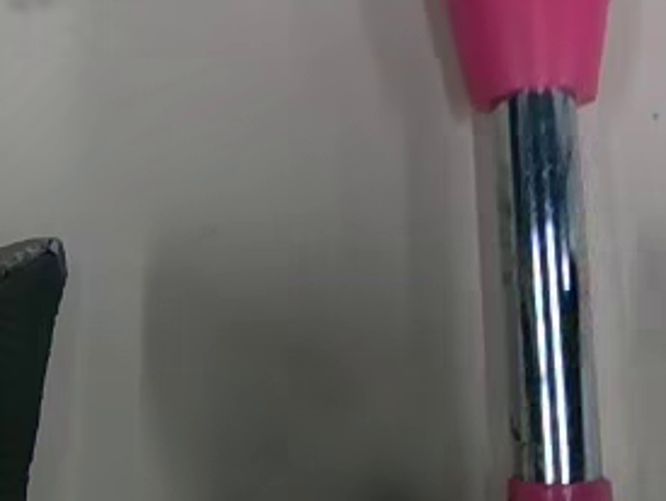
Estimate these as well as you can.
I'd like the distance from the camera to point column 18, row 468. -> 8.6 centimetres.
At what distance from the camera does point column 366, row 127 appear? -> Somewhere near 12.4 centimetres.
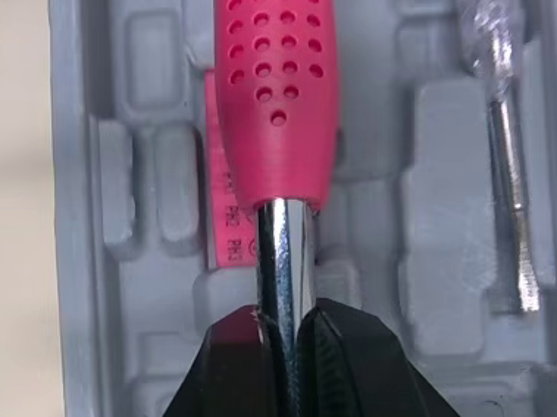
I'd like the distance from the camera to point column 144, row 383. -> 14.1 centimetres.
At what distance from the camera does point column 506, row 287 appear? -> Somewhere near 14.1 centimetres.
